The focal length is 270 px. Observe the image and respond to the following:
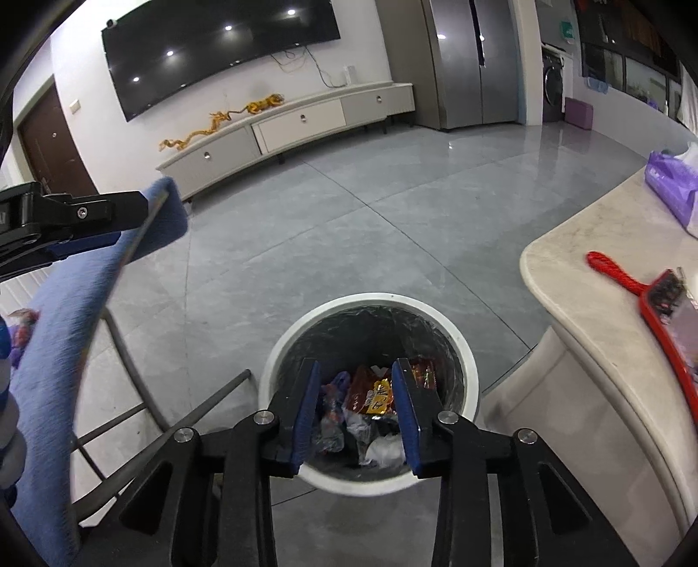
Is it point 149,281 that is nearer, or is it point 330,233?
point 330,233

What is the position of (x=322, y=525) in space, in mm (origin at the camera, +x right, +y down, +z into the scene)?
(-60, 422, 362)

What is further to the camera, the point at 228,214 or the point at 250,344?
the point at 228,214

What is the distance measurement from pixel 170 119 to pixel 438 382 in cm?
203.7

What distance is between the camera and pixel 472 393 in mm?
241

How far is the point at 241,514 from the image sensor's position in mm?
40

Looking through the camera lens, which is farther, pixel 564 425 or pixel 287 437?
pixel 564 425

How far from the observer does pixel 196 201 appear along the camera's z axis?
156.4cm

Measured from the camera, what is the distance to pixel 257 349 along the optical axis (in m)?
0.662

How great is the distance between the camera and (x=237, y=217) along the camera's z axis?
1.206 metres

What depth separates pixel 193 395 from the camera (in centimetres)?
59.6

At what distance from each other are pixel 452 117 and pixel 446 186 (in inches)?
37.46

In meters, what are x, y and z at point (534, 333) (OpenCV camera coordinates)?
(0.429, 0.086, 0.535)

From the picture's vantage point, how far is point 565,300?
12.3 centimetres

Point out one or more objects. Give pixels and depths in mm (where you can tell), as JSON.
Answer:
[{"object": "wrappers", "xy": [366, 391], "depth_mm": 371}, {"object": "tissue", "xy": [384, 449], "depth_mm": 333}, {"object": "small wrapper", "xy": [22, 319]}]

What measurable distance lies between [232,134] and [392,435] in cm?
167.4

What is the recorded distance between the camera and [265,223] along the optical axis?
109.2 centimetres

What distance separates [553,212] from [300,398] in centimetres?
115.5
